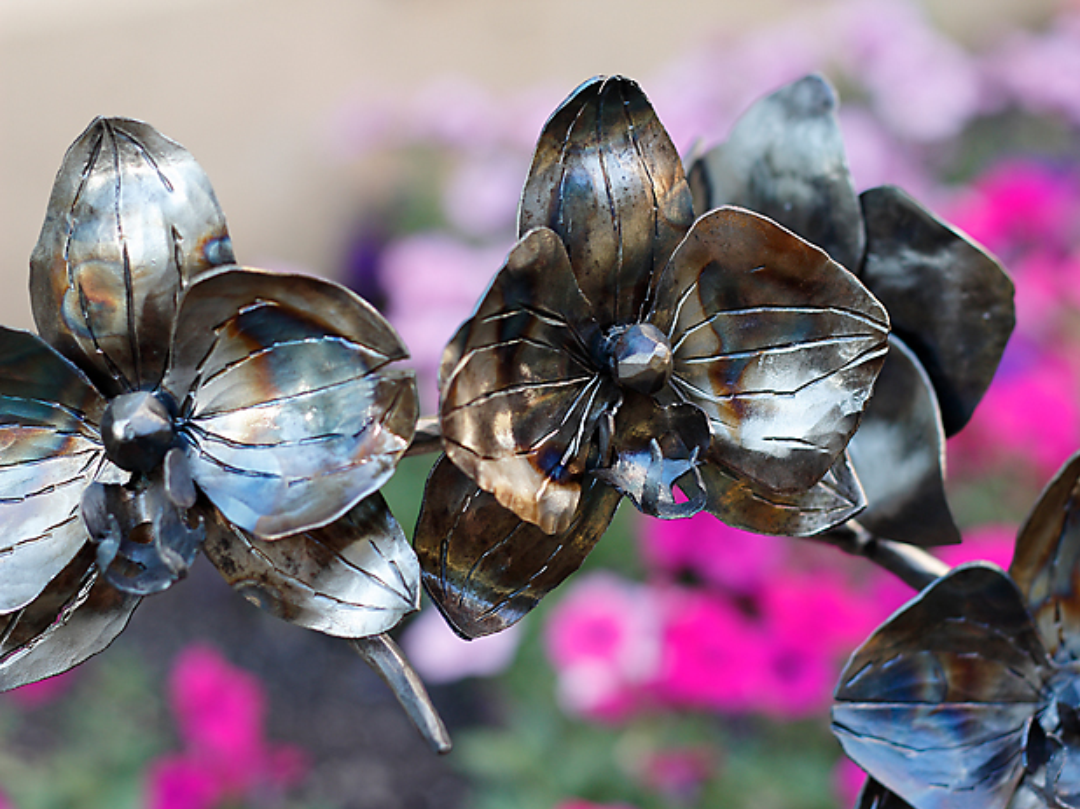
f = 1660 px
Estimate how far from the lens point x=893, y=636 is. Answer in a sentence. The range from the camera to point x=893, y=636 is 332 millimetres.
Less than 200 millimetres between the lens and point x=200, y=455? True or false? False
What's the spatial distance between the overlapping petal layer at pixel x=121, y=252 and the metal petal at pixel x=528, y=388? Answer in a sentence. The segment joining the overlapping petal layer at pixel x=121, y=252 and the metal petal at pixel x=528, y=388 has a length of 82 millimetres.
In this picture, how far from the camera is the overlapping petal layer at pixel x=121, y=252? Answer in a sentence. Relative to the camera, the overlapping petal layer at pixel x=121, y=252 sits at a depth of 311 millimetres.
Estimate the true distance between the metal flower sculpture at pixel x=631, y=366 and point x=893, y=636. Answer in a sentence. The actual distance between the metal flower sculpture at pixel x=631, y=366 and point x=893, y=636 is close to 79 millimetres.
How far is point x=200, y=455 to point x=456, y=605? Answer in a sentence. The 3D distance between point x=200, y=455 and point x=456, y=605 comes to 55 millimetres.
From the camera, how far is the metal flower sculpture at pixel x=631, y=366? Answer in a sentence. The camera sees the metal flower sculpture at pixel x=631, y=366 at a depth of 308 millimetres.
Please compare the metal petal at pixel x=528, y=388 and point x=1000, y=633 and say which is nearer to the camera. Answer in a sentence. Looking at the metal petal at pixel x=528, y=388 and point x=1000, y=633, the camera sits closer to the metal petal at pixel x=528, y=388.
